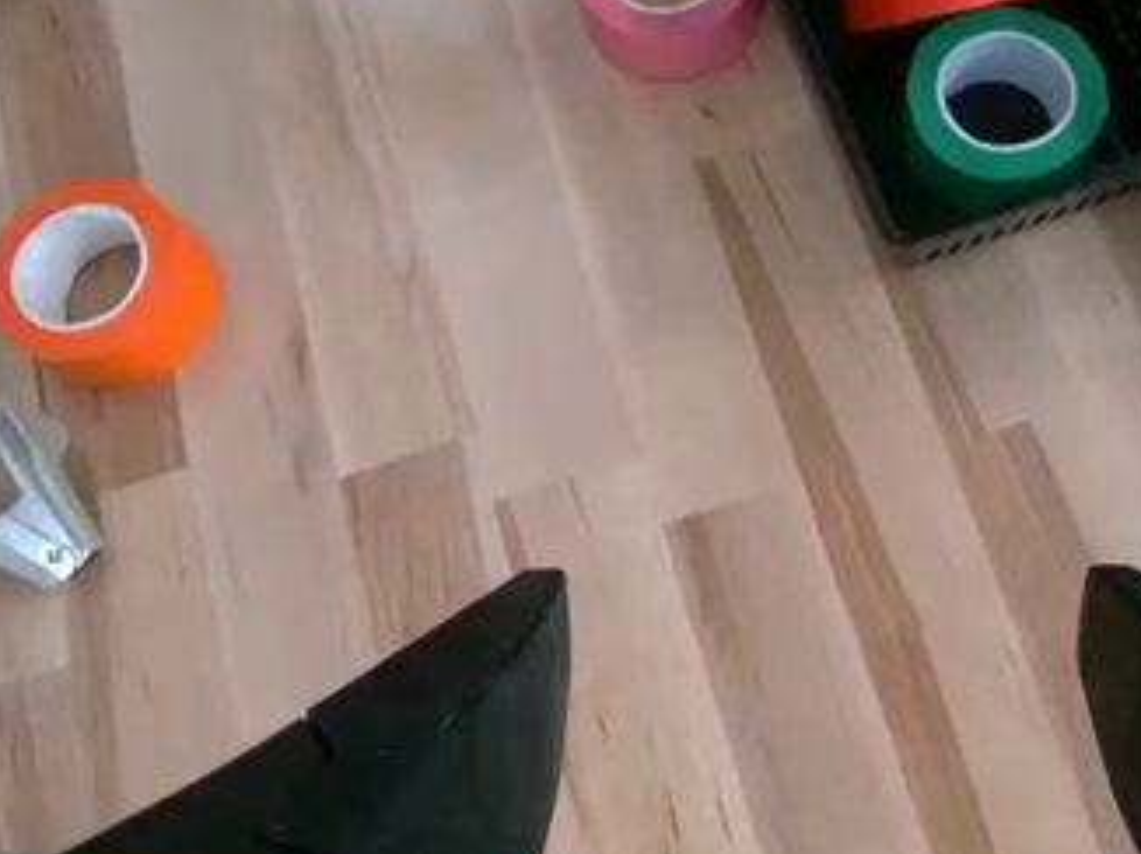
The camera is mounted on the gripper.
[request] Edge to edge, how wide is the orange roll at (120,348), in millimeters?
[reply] 66 millimeters
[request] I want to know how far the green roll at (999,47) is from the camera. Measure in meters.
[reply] 0.349 meters
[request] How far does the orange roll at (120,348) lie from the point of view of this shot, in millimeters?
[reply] 338 millimeters
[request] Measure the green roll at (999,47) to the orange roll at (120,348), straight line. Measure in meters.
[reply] 0.283 meters
